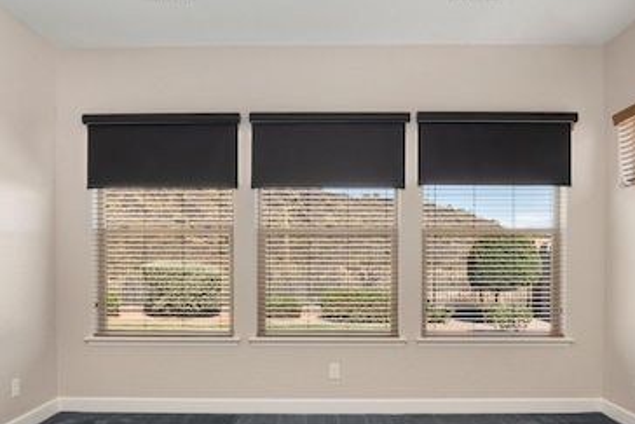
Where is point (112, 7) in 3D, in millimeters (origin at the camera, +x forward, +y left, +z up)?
(3391, 1447, 1420)

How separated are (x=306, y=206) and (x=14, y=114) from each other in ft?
7.45

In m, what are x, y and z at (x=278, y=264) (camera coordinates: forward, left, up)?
(3.80, 0.33, -0.46)

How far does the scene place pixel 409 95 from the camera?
12.8 feet

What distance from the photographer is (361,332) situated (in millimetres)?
3705

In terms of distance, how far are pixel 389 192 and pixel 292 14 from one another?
1.54 meters

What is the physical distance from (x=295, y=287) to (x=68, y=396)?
211 centimetres

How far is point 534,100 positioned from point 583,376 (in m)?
2.32

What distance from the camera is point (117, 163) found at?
12.7ft

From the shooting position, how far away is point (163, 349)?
3710 mm

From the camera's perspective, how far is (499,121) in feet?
12.5

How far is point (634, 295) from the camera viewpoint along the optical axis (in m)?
3.34

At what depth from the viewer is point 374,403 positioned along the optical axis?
3590mm

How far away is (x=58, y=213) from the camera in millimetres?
3853

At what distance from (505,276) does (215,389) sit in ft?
8.50

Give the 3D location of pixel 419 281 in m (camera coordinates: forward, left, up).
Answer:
(3.74, -0.85, -0.60)

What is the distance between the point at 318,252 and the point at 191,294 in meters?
1.13

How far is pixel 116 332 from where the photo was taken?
379 centimetres
